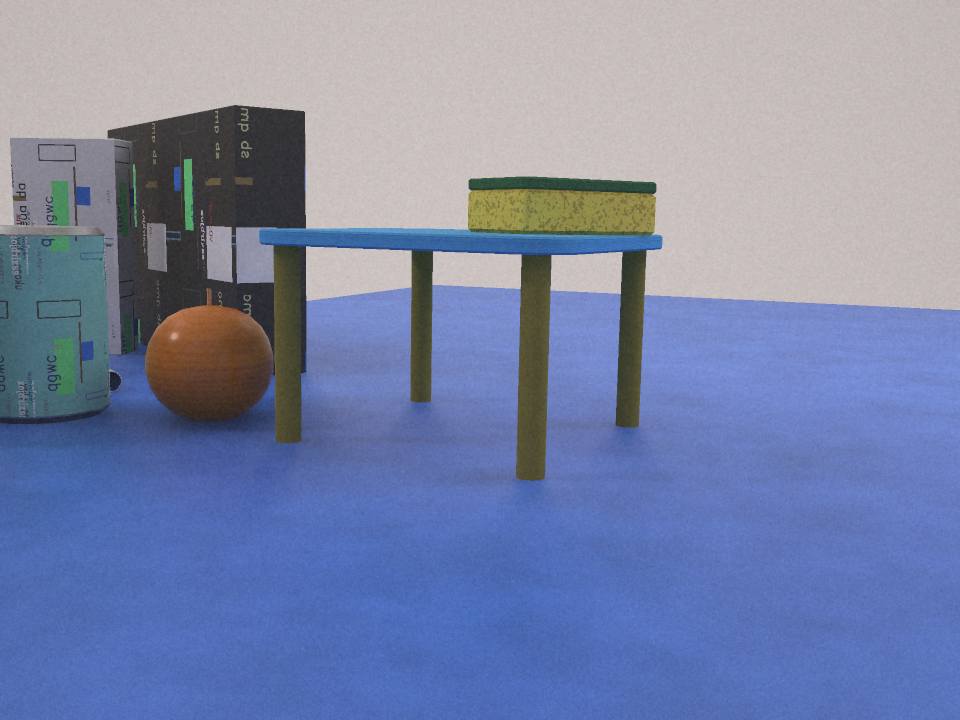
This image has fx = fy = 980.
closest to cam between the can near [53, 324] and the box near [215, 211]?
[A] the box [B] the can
[B]

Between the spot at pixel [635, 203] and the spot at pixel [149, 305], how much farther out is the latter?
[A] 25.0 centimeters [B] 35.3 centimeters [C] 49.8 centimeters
[B]

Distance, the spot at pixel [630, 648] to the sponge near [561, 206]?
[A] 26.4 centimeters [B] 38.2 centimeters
[A]

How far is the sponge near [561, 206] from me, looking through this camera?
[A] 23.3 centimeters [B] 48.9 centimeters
[B]

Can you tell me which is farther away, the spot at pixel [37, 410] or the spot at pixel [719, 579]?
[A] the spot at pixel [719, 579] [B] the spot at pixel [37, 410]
[B]

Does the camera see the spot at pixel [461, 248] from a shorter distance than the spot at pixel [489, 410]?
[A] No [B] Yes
[B]

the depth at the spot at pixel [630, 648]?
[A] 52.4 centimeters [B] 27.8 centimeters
[B]

